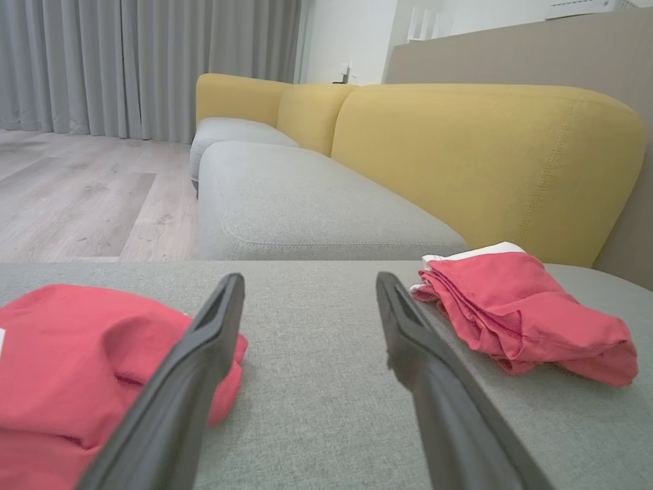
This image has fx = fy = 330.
> Is the surface at (517, 379) farther from the camera than the surface at (80, 217), or is it the other way around?
surface at (80, 217)
> For this image, is the camera closer to the surface at (112, 56) or not, when compared with the surface at (170, 243)?
Nope.
> depth of the surface at (92, 152)
(Unit: metres) Round it.
2.4
> The surface at (287, 38) — depth? (Unit: metres) Round it.
3.3
